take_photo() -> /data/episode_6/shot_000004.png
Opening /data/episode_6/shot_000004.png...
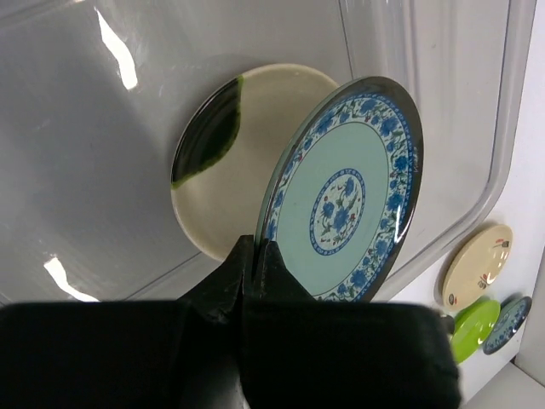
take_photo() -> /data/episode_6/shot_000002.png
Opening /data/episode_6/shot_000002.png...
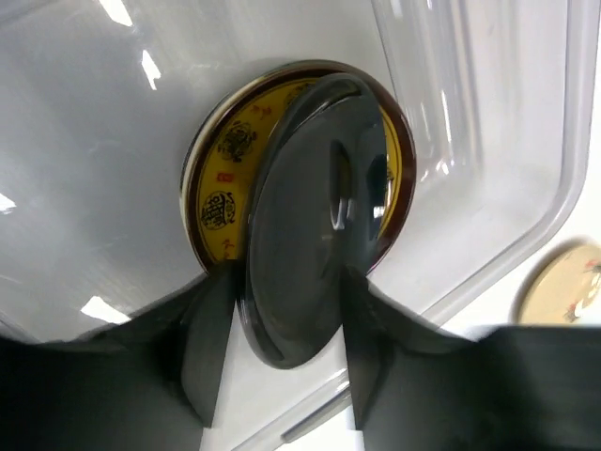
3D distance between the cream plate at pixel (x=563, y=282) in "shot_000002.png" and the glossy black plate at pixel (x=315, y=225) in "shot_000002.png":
45.1 cm
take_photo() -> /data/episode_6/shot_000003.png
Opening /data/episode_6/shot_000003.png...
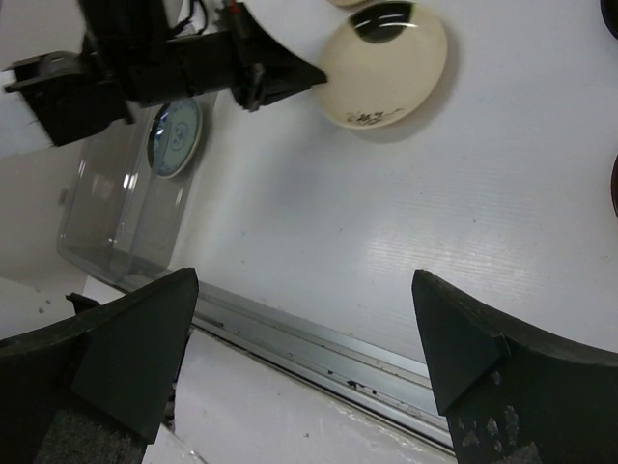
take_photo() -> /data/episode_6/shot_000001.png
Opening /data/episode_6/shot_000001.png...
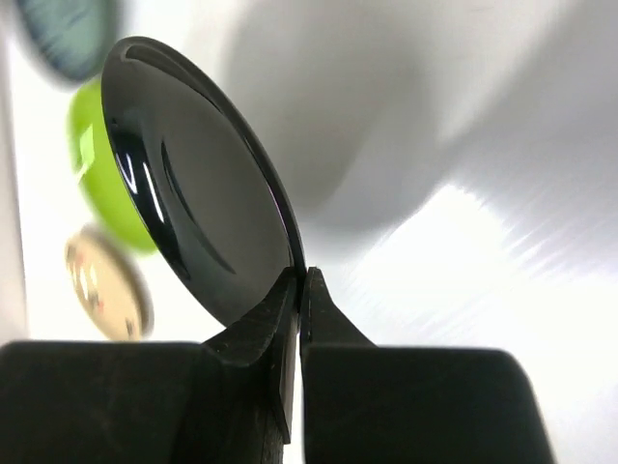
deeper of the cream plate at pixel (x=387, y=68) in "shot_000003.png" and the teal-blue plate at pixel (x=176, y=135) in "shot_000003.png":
the teal-blue plate
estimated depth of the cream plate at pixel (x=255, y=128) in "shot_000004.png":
23.6 cm
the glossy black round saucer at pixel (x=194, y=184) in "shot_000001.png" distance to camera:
17.3 cm
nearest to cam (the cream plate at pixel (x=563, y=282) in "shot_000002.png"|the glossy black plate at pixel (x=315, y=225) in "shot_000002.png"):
the glossy black plate
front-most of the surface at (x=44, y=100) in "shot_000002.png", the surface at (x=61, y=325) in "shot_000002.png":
the surface at (x=44, y=100) in "shot_000002.png"
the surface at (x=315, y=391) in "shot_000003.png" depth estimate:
40.3 cm
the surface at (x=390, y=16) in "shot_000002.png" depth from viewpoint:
23.5 cm
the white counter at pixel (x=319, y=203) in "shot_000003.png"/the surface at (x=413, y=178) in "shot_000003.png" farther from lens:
the white counter at pixel (x=319, y=203) in "shot_000003.png"
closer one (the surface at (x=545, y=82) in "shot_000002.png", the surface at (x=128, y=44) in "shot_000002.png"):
the surface at (x=128, y=44) in "shot_000002.png"
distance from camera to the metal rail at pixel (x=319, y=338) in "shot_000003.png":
42.4 cm
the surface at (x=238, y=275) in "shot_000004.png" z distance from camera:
9.7 cm
